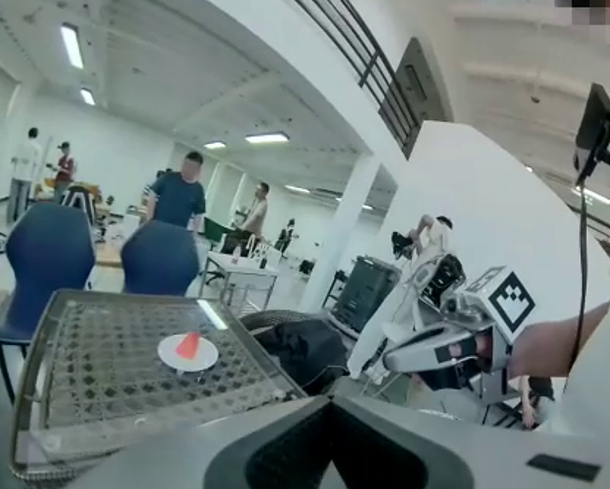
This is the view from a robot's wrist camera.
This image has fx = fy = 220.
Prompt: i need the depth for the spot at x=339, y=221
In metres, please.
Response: That's 3.034 metres.

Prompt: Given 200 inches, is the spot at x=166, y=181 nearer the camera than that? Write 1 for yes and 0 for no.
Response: 1

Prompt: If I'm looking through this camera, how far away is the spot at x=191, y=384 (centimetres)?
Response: That's 42.0 centimetres.

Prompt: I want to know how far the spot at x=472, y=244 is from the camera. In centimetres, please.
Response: I'd estimate 263.3 centimetres.

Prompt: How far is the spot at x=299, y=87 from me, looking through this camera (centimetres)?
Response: Maybe 205.5 centimetres.

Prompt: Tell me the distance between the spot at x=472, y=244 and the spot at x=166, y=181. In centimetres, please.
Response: Around 387.2 centimetres.

